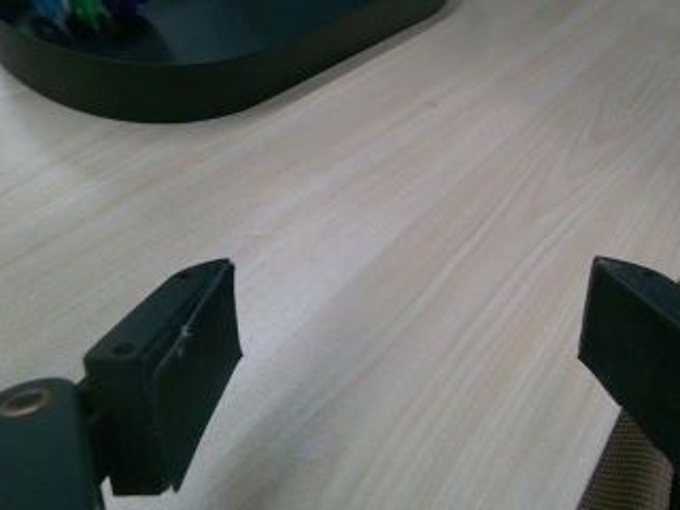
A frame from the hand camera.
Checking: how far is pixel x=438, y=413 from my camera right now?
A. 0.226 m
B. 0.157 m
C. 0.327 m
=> B
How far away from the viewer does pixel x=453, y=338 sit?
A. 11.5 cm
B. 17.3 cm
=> B
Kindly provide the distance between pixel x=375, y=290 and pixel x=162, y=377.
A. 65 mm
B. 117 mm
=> B
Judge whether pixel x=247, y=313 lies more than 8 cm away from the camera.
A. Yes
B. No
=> A
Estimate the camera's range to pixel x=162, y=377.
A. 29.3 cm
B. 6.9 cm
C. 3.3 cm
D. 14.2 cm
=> B
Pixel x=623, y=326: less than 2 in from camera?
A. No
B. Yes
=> A
